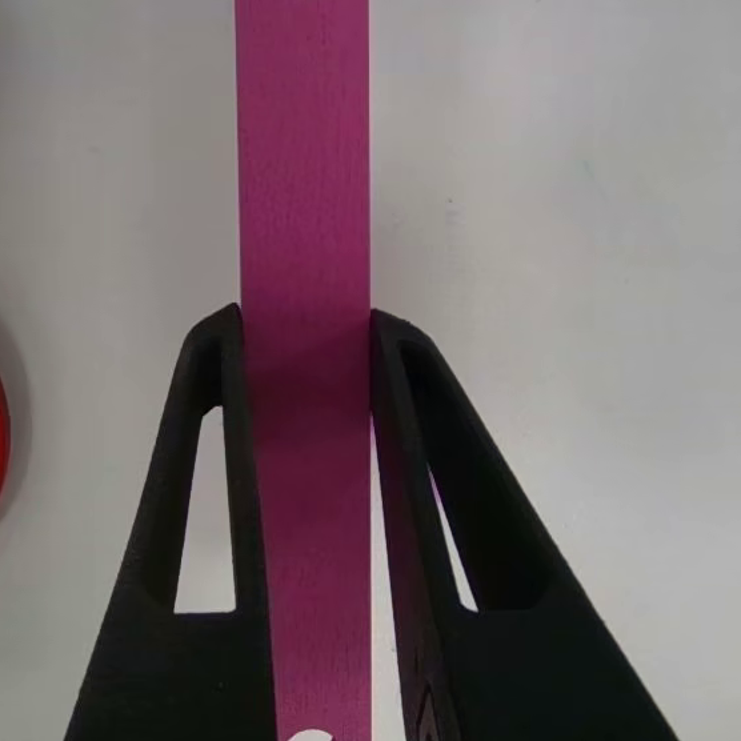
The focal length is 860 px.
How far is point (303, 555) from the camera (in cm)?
13.3
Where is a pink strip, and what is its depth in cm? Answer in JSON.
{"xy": [305, 169], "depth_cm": 12.3}
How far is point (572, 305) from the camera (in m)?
0.184
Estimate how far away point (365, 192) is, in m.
0.124
